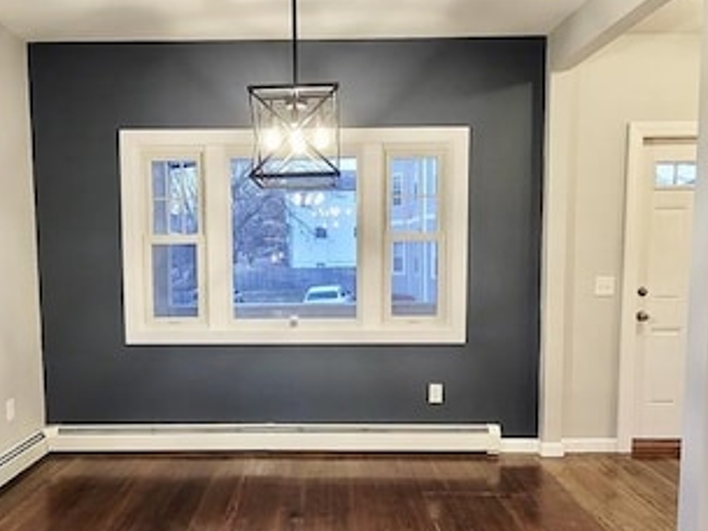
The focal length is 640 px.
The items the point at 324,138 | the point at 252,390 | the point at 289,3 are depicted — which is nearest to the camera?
the point at 324,138

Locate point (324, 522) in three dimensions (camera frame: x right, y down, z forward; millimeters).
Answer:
(-159, 1319, 3180)

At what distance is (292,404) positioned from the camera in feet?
14.3

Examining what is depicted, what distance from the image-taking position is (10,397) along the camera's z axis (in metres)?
3.79

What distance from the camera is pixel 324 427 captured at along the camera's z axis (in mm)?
4298

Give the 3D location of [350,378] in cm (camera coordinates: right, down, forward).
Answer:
(-4, 79, 437)

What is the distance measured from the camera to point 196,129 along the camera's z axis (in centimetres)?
428

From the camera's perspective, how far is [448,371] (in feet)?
14.4

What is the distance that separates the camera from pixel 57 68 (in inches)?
165

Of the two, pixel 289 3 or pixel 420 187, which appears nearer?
pixel 289 3

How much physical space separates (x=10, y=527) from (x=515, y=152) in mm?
3747

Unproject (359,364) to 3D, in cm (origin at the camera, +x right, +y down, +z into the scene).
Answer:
(2, 69, 437)

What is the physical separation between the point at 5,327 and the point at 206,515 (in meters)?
1.74

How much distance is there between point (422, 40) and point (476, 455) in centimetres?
277

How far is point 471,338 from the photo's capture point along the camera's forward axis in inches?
173

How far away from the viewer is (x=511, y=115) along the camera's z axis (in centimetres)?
439

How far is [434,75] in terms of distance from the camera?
4357 mm

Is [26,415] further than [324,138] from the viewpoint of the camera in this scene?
Yes

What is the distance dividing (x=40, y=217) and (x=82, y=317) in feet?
2.42

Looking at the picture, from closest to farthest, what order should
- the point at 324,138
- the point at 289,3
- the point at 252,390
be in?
the point at 324,138 → the point at 289,3 → the point at 252,390

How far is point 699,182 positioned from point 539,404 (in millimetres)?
2163

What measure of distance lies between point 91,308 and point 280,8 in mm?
2310

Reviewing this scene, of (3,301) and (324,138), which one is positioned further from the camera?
(3,301)
